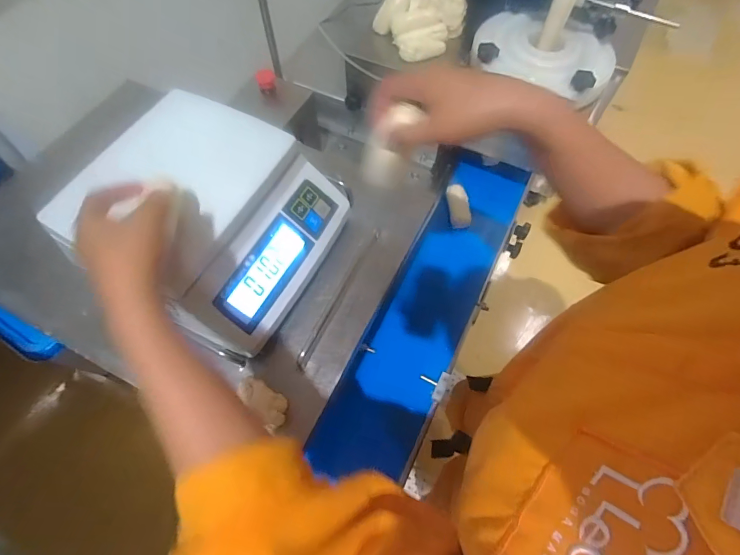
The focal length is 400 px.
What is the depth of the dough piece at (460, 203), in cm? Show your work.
Endpoints: (455, 183), (462, 228)
Real size ≈ 9.4 cm
Size in the image = √((462 - 455)² + (228 - 183)²) = 46 px
Depth = focal length · real size / size in the image = 400 · 9.4 / 46 = 81.7 cm
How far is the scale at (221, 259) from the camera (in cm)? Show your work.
Endpoints: (104, 148), (312, 279)
Real size ≈ 30.4 cm
Size in the image = √((312 - 104)² + (279 - 148)²) = 246 px
Depth = focal length · real size / size in the image = 400 · 30.4 / 246 = 49.4 cm
